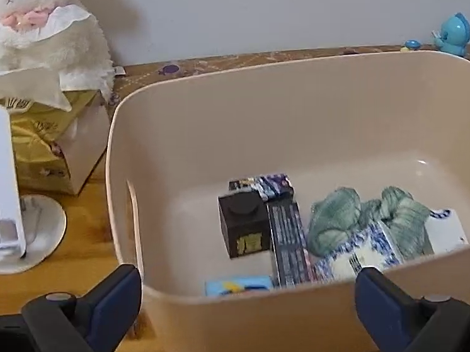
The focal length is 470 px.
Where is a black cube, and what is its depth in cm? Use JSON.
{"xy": [244, 225], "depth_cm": 33.7}
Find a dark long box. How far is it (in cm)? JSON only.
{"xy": [287, 236], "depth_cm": 35.1}
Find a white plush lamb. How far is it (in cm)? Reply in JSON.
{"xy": [41, 16], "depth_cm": 45.0}
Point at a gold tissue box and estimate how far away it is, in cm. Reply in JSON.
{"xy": [48, 135], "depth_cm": 38.8}
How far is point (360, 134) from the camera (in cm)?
40.4
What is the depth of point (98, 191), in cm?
42.8
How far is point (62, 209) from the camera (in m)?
0.408
